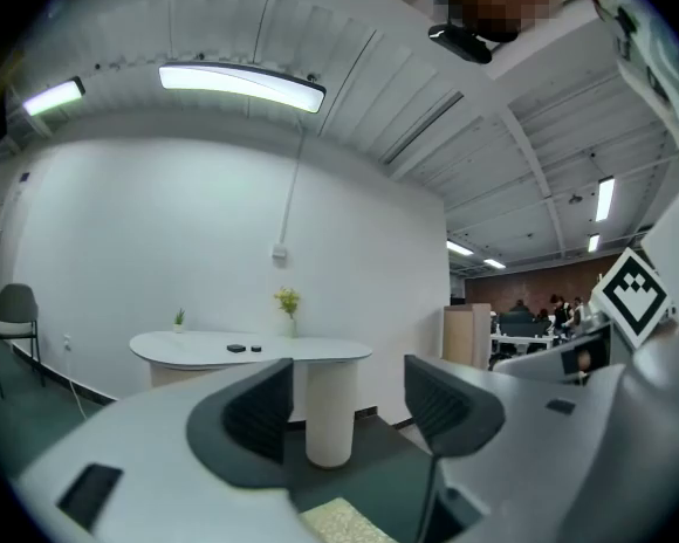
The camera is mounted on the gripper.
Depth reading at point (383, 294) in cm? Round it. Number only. 155
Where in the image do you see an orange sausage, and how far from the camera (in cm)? not in view
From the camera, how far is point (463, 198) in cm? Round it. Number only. 225
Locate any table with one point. (251, 351)
